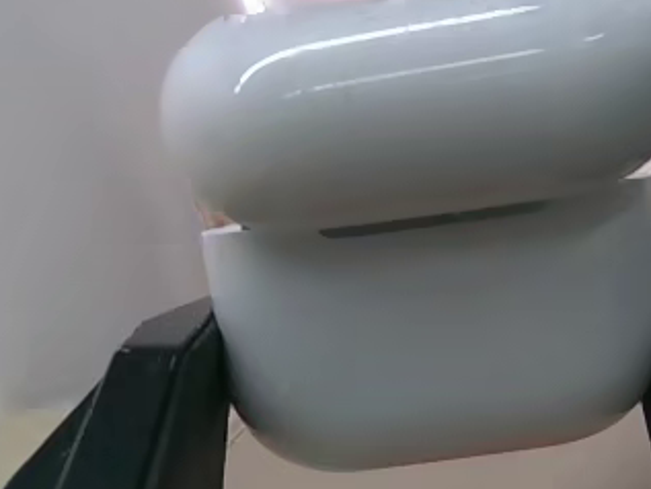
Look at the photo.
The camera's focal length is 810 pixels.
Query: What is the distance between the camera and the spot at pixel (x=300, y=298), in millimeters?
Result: approx. 84 millimeters
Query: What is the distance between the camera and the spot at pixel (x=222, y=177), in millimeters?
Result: approx. 78 millimeters
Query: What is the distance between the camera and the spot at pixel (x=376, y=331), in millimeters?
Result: approx. 84 millimeters
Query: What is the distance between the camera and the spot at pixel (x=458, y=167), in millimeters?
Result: approx. 75 millimeters
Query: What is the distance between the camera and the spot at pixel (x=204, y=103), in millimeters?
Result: approx. 75 millimeters
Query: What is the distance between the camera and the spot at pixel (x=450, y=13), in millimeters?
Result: approx. 74 millimeters
